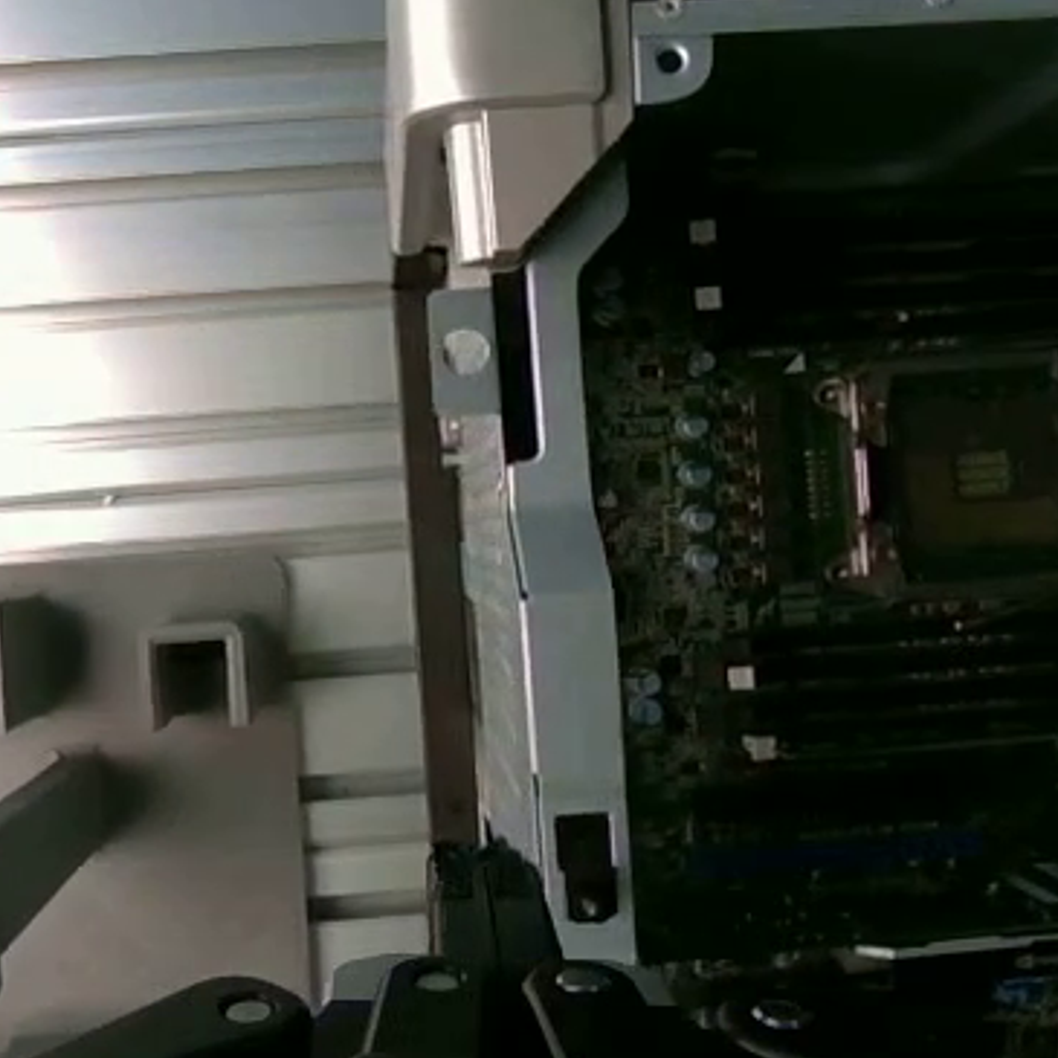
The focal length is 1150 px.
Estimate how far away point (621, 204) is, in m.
0.222
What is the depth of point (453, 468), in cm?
35.1
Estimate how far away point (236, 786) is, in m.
0.368
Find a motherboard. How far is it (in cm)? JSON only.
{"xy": [978, 479], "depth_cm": 35.8}
